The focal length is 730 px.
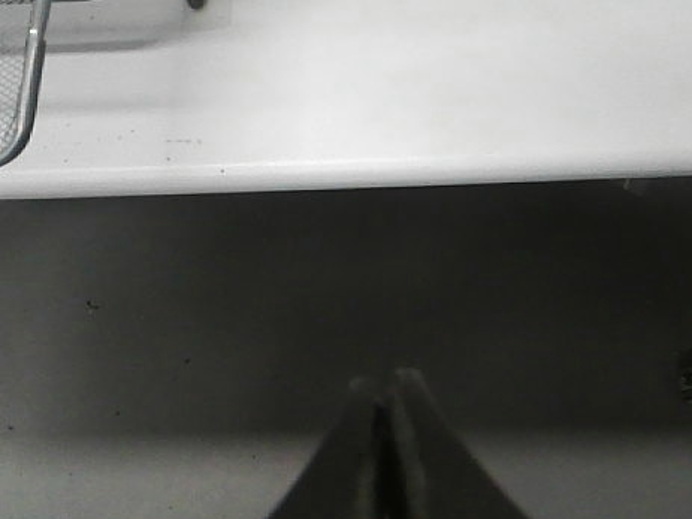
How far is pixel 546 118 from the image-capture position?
402 millimetres

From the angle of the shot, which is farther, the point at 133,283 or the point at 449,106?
the point at 133,283

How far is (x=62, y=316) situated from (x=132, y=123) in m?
0.875

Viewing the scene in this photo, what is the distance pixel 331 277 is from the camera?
1.174m

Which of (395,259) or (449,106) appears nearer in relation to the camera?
(449,106)

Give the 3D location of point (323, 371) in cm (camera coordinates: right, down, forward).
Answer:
(-3.4, 17.1, 113.2)

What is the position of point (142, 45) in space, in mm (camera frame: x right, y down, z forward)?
(-122, -129, 448)

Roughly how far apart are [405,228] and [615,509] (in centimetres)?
50.5

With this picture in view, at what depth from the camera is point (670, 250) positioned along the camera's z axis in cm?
110.9

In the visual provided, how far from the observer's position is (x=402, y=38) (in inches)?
16.93

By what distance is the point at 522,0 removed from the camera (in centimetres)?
43.0

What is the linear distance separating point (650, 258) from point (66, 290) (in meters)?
0.931

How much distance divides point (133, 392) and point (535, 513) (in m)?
0.622

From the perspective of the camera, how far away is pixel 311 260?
1.187 metres

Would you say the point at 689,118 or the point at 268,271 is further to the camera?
the point at 268,271

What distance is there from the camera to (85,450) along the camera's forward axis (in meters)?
1.144

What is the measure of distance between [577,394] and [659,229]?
289mm

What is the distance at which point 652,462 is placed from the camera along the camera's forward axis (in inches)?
40.01

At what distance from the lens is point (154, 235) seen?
1.240m

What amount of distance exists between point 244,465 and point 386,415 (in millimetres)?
1058

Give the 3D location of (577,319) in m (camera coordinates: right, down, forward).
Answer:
(0.348, 0.090, 1.096)
